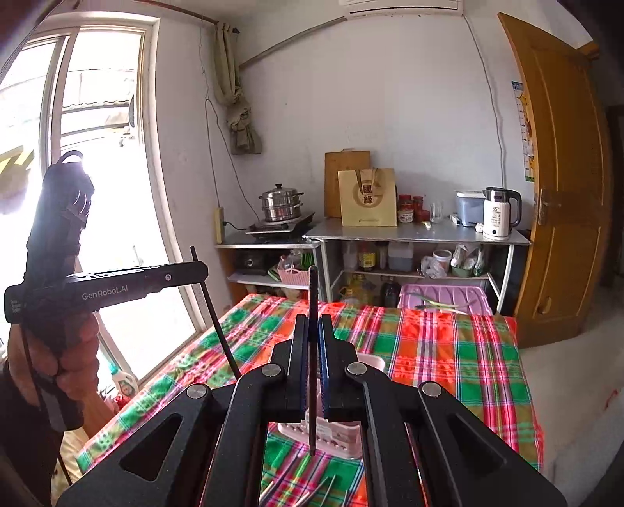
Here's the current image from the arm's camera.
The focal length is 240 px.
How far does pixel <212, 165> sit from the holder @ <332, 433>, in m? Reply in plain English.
The actual distance between the holder @ <332, 433> and pixel <212, 165> is close to 1.576 m.

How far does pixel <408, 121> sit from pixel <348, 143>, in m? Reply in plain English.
The actual distance between pixel <348, 143> and pixel <408, 121> is close to 0.427 m.

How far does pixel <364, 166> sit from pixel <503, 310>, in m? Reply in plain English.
The actual distance between pixel <503, 310> and pixel <364, 166> is close to 1.206 m.

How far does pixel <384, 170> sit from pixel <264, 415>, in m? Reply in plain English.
The actual distance between pixel <264, 415> and pixel <384, 170> is close to 1.275 m.

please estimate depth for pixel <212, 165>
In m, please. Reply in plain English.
The depth of pixel <212, 165> is 1.394 m.

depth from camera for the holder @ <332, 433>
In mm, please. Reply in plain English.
In camera coordinates, the holder @ <332, 433> has a depth of 245 mm.

